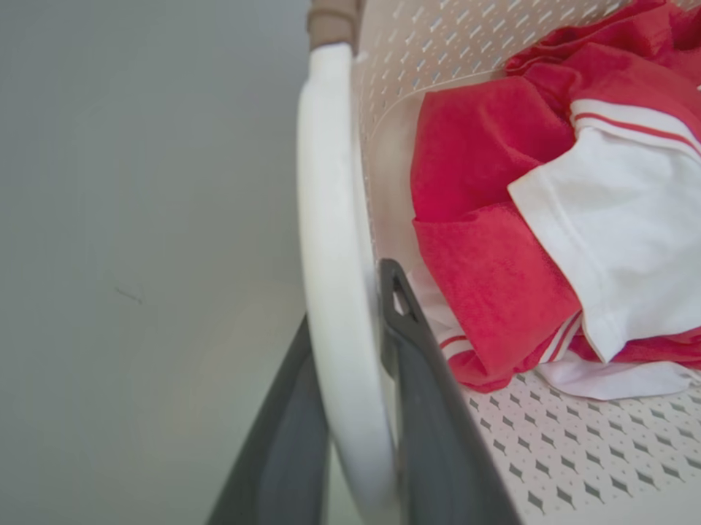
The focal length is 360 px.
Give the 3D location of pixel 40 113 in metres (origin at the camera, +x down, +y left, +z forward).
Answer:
(-0.082, 0.171, 0.187)

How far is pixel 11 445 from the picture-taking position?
212mm

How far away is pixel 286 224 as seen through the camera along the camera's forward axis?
0.691 ft

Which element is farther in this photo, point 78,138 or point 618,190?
point 78,138

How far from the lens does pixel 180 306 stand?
0.692 ft

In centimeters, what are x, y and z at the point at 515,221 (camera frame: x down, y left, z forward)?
(-1.8, -7.3, 15.6)

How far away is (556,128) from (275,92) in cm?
14.6

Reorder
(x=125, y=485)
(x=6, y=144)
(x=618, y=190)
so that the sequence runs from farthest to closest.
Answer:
(x=125, y=485) → (x=6, y=144) → (x=618, y=190)

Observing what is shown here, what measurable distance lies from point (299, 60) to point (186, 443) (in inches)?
9.51

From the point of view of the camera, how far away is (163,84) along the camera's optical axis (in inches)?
7.56

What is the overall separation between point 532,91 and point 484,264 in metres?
0.083

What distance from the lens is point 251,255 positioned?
21.1 cm

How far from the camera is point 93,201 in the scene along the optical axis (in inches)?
7.75

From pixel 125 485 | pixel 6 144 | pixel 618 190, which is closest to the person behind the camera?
pixel 618 190

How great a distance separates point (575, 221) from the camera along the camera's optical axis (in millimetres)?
156

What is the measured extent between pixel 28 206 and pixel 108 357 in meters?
0.097

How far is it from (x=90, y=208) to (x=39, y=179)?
0.105ft

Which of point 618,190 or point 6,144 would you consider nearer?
point 618,190

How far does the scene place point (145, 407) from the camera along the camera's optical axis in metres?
0.217

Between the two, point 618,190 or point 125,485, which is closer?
point 618,190

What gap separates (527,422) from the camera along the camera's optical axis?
0.179 m

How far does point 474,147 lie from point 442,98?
28mm

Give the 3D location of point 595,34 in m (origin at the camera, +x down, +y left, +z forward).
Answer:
(-0.112, -0.121, 0.166)
